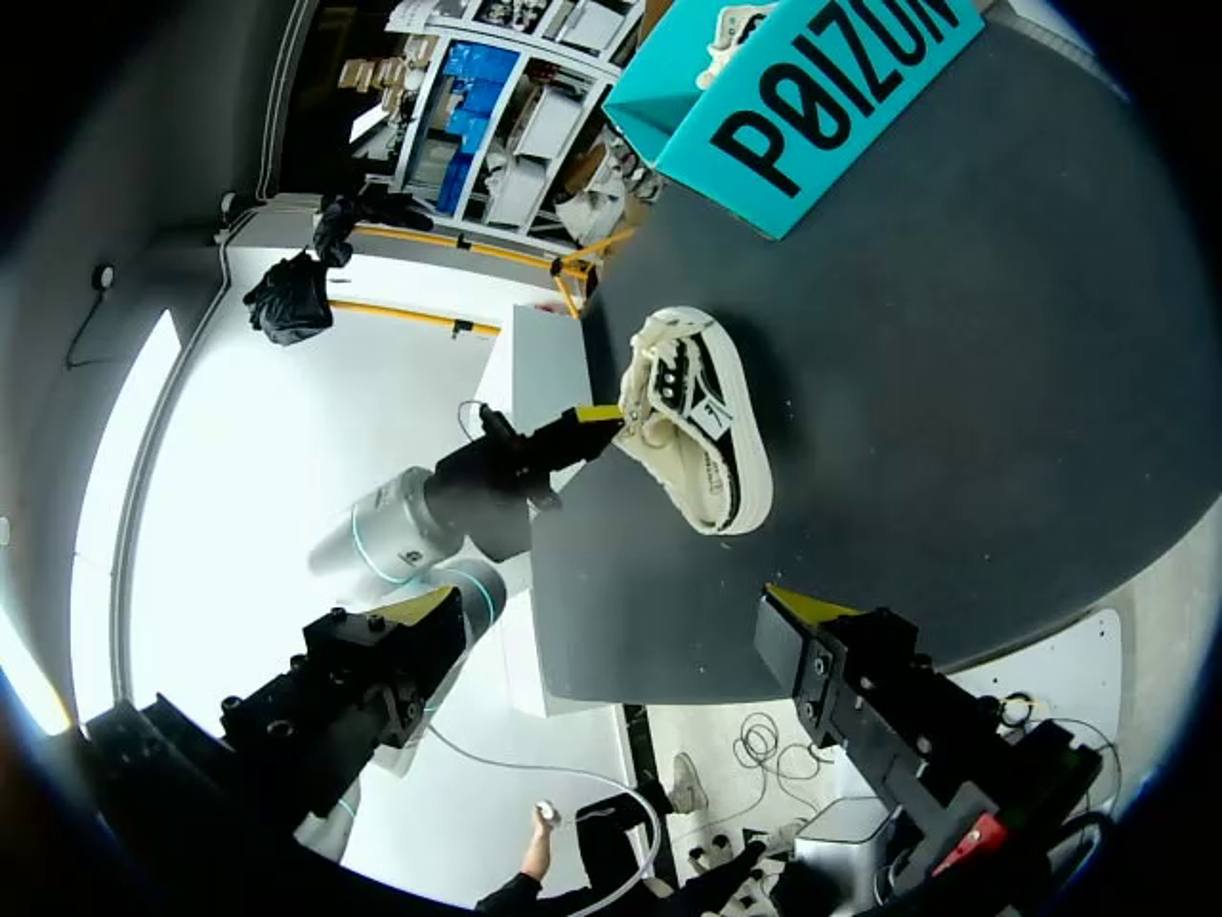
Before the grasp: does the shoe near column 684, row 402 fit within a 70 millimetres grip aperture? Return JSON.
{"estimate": false}
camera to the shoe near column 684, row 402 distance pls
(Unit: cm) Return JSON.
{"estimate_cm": 33.8}
